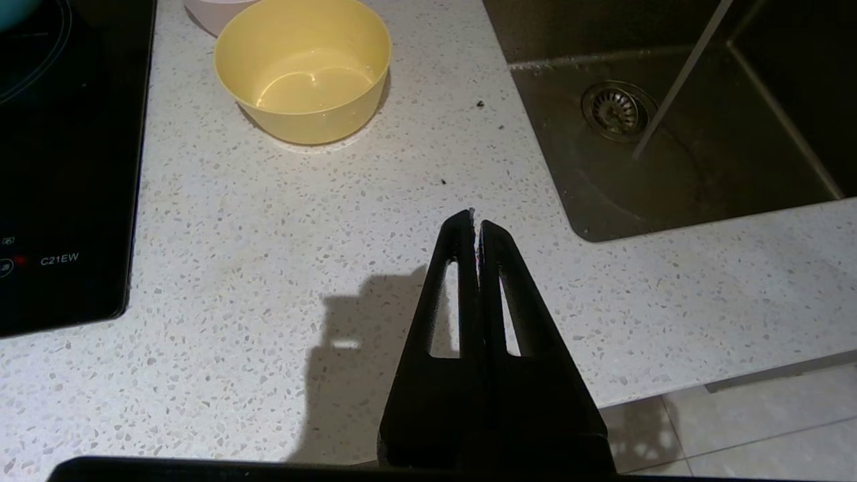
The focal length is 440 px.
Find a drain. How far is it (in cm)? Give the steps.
Position in the image: (617, 106)
Edge pixels: (586, 91), (645, 126)
Span in pixels = sqrt((645 - 586)^2 + (126 - 91)^2) = 69 px
Real span ≈ 9.9 cm
Distance from the camera = focal length * real span / span in pixels = 440 * 9.9 / 69 = 63.1 cm
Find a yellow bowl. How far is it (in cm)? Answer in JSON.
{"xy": [304, 49], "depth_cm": 33.8}
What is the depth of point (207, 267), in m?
0.269
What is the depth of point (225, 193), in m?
0.290
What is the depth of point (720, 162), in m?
0.614
